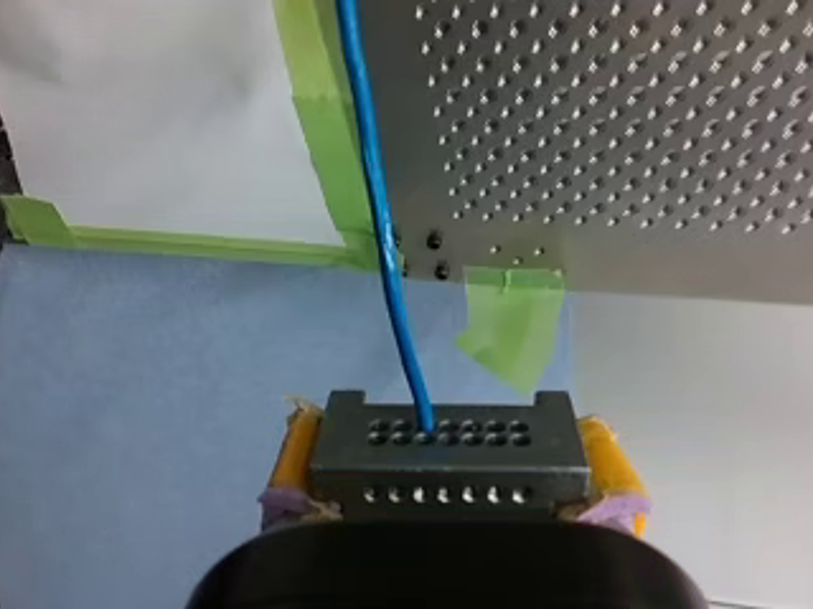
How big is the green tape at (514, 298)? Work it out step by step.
True size: about 7.7 cm
Edge pixels: (504, 379), (516, 271)
Apparent size = sqrt((516 - 504)^2 + (379 - 271)^2) = 109 px
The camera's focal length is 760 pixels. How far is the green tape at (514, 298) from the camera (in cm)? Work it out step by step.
Distance from the camera = focal length * true size / apparent size = 760 * 7.7 / 109 = 53.7 cm
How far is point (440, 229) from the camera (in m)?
0.52
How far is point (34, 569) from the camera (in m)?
0.84
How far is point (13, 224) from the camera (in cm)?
64.0
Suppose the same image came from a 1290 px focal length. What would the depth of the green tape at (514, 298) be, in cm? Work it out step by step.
Distance from the camera = focal length * true size / apparent size = 1290 * 7.7 / 109 = 91.1 cm
